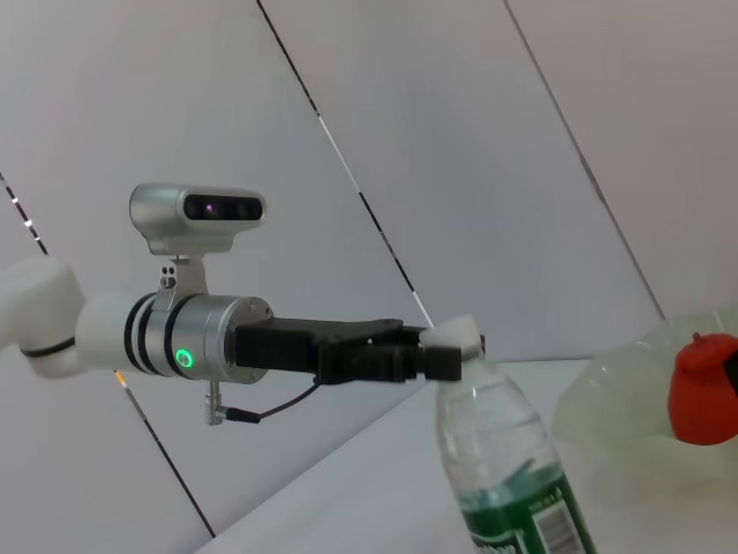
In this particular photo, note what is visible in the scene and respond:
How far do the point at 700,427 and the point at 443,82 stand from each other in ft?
1.471

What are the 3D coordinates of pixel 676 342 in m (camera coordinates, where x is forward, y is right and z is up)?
(0.572, 0.243, -0.052)

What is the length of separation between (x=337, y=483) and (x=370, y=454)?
5.9 centimetres

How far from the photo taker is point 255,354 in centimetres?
41.1

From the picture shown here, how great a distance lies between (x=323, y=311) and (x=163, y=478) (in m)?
0.295

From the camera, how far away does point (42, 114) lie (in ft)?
2.779

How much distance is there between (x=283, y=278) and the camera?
95.2 cm

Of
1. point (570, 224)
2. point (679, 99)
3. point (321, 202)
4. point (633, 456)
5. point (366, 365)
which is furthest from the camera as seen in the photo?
point (321, 202)

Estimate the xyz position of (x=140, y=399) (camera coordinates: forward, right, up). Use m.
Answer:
(0.872, -0.294, -0.150)

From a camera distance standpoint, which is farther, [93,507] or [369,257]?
[369,257]

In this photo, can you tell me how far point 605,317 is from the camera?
28.65 inches

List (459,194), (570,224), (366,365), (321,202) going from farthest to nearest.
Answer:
(321,202) → (459,194) → (570,224) → (366,365)

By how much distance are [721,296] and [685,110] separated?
0.541ft

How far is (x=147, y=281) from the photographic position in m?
0.886

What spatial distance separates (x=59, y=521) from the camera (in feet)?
2.693

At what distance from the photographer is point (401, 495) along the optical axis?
70.1 centimetres

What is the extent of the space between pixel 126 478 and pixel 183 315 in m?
0.513

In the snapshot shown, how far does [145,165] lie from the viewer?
2.924 ft

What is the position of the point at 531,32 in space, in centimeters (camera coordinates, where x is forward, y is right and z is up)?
(63.1, 13.8, 22.1)

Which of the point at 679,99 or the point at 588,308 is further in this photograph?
the point at 588,308

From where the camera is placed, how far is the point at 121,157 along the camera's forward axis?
34.66 inches

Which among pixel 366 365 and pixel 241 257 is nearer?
pixel 366 365

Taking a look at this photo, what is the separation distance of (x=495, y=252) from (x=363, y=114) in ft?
0.826
